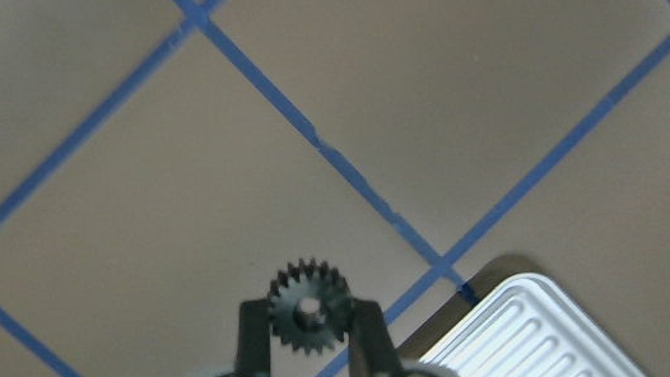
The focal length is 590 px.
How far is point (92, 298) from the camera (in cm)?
40.7
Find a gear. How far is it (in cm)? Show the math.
Pixel: (308, 297)
Endpoints: (310, 260), (310, 349)
Apparent size = 349 - 260 = 89 px
True size ~ 2.3 cm
Distance = focal length * true size / apparent size = 590 * 2.3 / 89 = 15.2 cm
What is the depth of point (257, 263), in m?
0.410
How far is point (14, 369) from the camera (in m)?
0.412
